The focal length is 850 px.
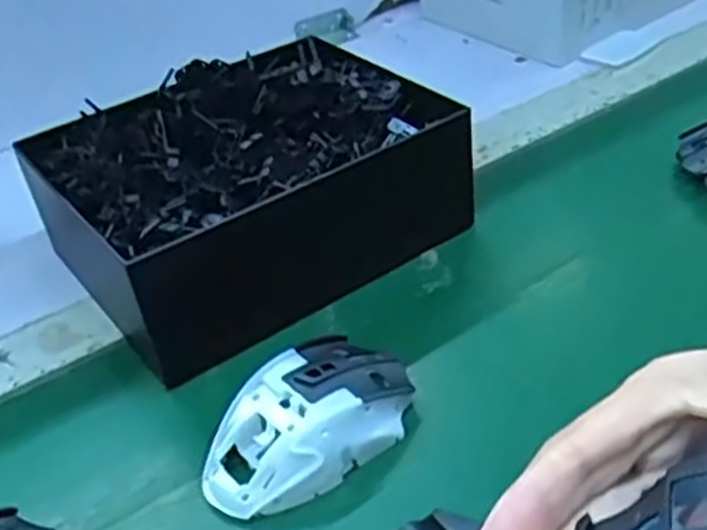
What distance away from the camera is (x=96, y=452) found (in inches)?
17.88

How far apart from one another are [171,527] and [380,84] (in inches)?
11.89

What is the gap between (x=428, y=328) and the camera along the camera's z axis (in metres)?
0.50

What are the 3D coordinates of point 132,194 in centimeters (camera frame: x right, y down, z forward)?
(-13.9, -4.5, 54.4)

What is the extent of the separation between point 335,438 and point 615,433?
20.5 cm

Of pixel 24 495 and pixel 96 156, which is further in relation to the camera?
pixel 96 156

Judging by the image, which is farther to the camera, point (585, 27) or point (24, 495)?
point (585, 27)

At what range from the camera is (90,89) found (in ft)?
3.12

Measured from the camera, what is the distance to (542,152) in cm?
62.5

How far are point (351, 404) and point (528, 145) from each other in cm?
30.8

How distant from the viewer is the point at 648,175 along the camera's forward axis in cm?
58.5

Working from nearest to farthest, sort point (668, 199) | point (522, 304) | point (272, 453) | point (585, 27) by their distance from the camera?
point (272, 453) → point (522, 304) → point (668, 199) → point (585, 27)

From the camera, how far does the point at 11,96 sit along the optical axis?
92.9 centimetres

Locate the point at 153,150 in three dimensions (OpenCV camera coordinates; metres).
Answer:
(-0.129, -0.074, 0.558)

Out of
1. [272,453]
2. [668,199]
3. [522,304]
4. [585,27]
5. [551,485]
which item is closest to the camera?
[551,485]

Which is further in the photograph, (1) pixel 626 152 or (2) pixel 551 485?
(1) pixel 626 152

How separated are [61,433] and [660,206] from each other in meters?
0.40

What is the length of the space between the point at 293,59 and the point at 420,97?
96 mm

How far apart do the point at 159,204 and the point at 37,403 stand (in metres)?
0.14

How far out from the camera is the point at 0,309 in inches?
21.90

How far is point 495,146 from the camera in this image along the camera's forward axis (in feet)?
2.12

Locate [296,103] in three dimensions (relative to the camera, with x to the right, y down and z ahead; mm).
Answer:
(-37, -107, 562)

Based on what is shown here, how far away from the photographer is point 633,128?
63.5 cm
